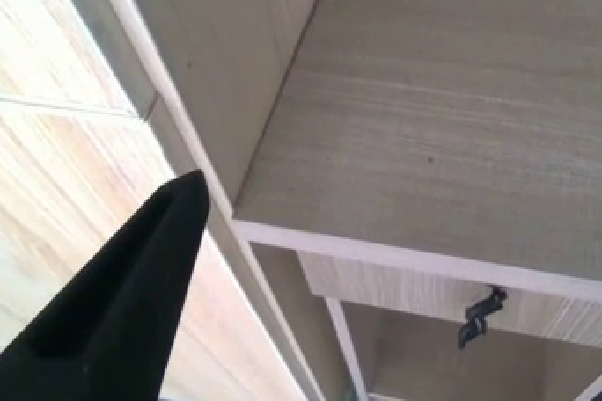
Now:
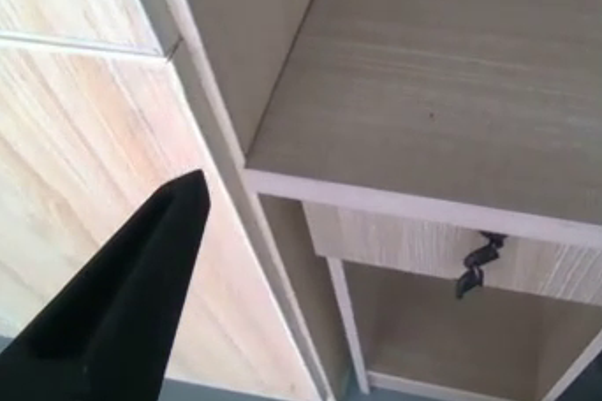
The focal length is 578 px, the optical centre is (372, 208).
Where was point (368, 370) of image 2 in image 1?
[370, 392]
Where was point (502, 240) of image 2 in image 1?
[506, 292]
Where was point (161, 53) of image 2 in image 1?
[135, 114]
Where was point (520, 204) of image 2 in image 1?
[524, 258]
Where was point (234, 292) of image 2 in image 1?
[228, 330]
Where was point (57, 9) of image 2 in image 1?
[21, 70]
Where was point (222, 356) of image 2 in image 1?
[219, 383]
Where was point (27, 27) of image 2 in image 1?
out of view
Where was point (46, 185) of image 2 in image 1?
[27, 231]
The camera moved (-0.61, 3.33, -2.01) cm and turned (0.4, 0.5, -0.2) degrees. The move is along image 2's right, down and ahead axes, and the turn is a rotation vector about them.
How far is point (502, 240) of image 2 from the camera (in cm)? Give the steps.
Match in image 1: (506, 292)
Lens distortion: small
Corrected for the turn = (506, 292) rotated by (-0.4, -0.5, 0.2) degrees = (501, 296)
Parallax in y = 296 - 240 = 56 px
Pixels from centre = 296 - 208 = 88 px
Depth = (focal length * move down - pixels from centre * move ahead) / parallax = (578 * 3.33 - 88 * (-2.01)) / 56 = (1924.74 - (-176.88)) / 56 = 2101.62 / 56 = 37.5 cm
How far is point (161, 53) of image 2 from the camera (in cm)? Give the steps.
Match in image 1: (135, 114)
Lens distortion: small
Corrected for the turn = (135, 114) rotated by (-0.4, -0.5, 0.2) degrees = (130, 117)
Parallax in y = 117 - 53 = 64 px
Pixels from centre = 117 - 208 = -91 px
Depth = (focal length * move down - pixels from centre * move ahead) / parallax = (578 * 3.33 - (-91) * (-2.01)) / 64 = (1924.74 - 182.91) / 64 = 1741.83 / 64 = 27.2 cm
